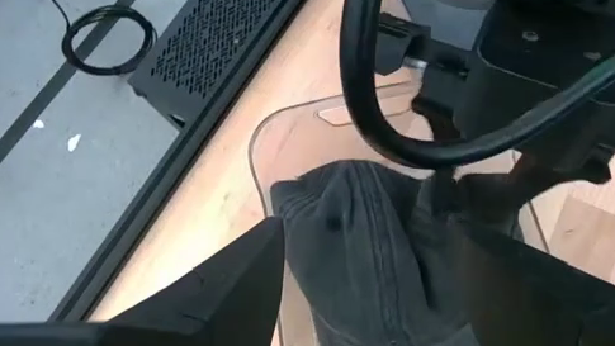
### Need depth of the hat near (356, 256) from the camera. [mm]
~255 mm

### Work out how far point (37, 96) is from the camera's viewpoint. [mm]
~1566 mm

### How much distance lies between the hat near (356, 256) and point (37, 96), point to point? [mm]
~1713 mm

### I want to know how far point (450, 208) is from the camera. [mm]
~241 mm

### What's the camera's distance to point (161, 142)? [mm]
~1393 mm

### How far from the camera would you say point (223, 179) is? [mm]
~381 mm

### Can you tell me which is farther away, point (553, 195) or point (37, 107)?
point (37, 107)

